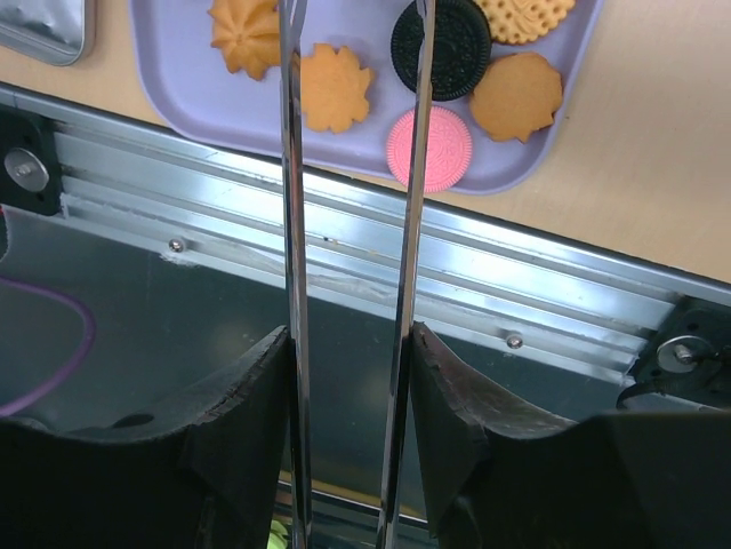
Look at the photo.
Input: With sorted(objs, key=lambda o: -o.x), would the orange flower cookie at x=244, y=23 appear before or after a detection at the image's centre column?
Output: After.
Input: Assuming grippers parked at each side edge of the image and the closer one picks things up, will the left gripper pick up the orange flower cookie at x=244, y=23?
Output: Yes.
